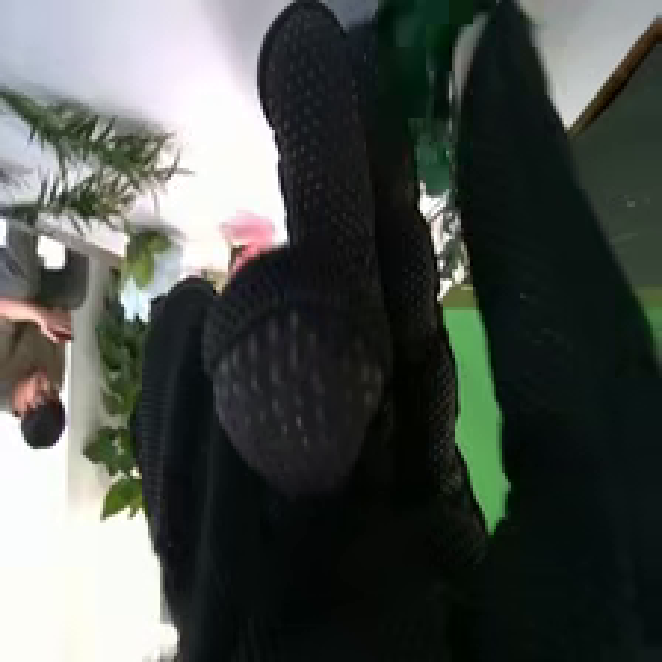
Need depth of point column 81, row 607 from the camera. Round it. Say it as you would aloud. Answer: Eight feet.
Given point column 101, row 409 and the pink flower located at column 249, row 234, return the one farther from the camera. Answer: Point column 101, row 409.
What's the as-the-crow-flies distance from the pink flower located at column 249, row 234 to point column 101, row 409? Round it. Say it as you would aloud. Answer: Ten feet.
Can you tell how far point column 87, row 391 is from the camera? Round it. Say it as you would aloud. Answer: Eight feet.
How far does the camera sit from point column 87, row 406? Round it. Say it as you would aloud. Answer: Eight feet.
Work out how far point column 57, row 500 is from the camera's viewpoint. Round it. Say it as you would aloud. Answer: Eight feet.
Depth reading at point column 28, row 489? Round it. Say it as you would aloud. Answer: Seven feet.
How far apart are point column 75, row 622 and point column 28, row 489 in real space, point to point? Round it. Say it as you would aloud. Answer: Two feet.
